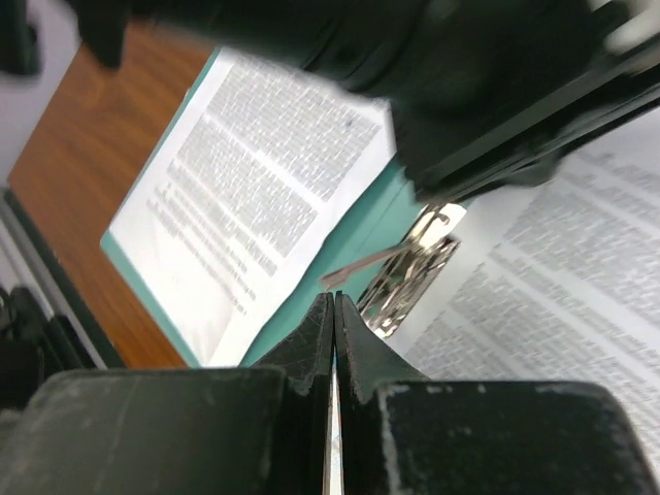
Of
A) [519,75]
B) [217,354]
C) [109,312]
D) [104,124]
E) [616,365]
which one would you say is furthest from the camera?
[104,124]

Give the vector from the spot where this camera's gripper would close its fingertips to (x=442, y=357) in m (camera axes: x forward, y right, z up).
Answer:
(0.071, 0.058, -0.038)

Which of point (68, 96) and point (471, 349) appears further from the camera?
point (68, 96)

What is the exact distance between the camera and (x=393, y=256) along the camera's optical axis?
9.44 inches

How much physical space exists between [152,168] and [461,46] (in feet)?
1.085

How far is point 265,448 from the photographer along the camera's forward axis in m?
0.032

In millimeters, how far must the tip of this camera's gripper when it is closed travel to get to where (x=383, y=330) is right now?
97

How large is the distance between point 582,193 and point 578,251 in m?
0.030

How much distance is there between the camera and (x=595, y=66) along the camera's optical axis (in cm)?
9.9

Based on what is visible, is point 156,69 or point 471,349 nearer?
point 471,349

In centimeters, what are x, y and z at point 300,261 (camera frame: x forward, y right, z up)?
(27.1, -2.5, -0.5)

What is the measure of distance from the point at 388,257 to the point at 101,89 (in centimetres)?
38.5

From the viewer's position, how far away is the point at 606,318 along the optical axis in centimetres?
18.9

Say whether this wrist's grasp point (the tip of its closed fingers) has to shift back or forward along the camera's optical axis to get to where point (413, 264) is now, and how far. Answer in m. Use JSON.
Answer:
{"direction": "forward", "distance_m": 0.088}

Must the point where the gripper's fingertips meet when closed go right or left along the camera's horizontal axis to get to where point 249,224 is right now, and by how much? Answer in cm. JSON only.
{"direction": "left", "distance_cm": 6.4}

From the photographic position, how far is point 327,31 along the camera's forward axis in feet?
0.303

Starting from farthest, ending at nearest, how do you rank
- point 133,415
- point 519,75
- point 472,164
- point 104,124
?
point 104,124
point 472,164
point 519,75
point 133,415

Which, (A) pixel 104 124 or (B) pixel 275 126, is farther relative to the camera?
(A) pixel 104 124

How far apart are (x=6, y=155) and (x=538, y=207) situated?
2.014 feet

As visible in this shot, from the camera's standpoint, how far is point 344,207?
26.3 cm

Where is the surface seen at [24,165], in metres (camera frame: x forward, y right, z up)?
(0.481, -0.377, 0.106)

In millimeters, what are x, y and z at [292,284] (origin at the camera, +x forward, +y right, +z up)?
(271, -31, -20)

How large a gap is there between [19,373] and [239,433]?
42.2cm

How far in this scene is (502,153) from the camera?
138 millimetres

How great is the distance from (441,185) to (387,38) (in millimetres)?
65

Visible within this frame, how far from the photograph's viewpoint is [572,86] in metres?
0.105

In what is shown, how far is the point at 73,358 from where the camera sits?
0.362 metres
